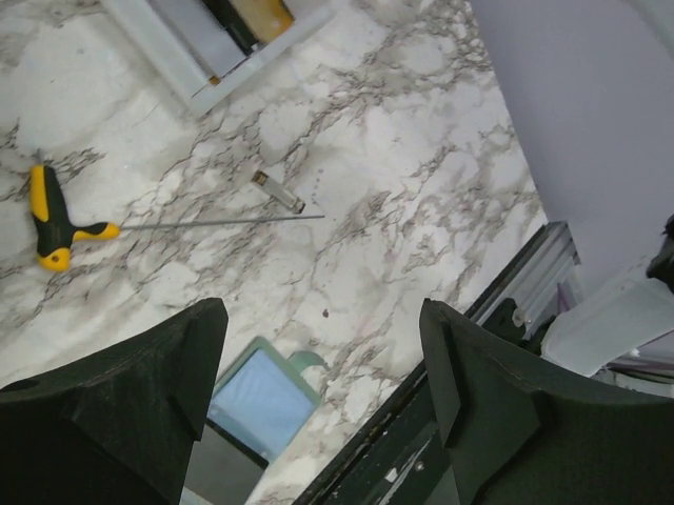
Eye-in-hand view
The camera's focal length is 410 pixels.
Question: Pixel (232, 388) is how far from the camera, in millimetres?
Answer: That's 384mm.

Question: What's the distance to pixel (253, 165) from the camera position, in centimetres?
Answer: Estimated at 40.7cm.

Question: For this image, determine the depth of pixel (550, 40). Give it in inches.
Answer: 23.0in.

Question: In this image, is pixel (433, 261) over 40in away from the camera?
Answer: No.

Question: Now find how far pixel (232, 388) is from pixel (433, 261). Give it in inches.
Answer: My estimate is 12.0in.

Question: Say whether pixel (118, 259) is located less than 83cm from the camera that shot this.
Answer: Yes.

